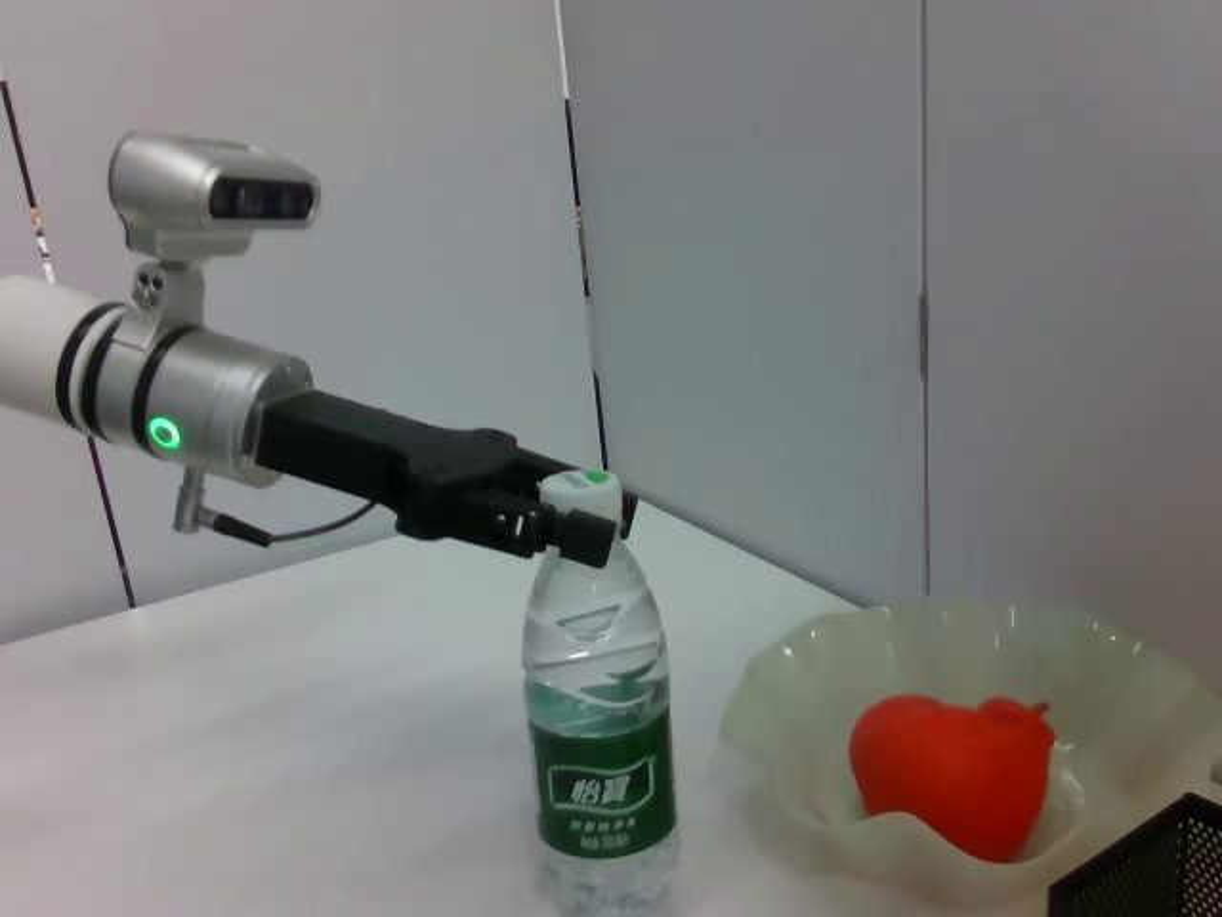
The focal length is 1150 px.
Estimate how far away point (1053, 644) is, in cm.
59.3
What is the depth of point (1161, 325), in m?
0.525
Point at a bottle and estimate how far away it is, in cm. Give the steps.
Location: (596, 667)
Edges: (531, 732), (669, 723)
Span in the image = √((669 − 531)² + (732 − 723)²) = 138 px
Physical span ≈ 5.5 cm
Distance from the camera = focal length × physical span ÷ span in the image = 1150 × 5.5 ÷ 138 = 45.8 cm
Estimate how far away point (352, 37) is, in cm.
85.6
